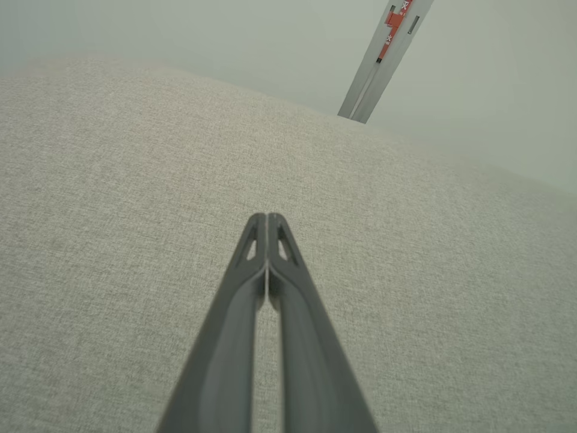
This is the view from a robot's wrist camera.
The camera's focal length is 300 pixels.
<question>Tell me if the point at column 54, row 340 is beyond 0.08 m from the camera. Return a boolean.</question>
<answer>true</answer>
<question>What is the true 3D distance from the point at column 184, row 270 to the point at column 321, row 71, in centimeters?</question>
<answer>approx. 64.3 cm</answer>
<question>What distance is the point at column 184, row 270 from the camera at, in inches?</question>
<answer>approx. 7.2 in</answer>
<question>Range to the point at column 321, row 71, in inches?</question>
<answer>approx. 27.0 in</answer>
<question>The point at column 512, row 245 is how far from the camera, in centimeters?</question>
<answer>approx. 32.1 cm</answer>
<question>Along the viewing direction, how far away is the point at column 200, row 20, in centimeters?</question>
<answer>approx. 60.8 cm</answer>
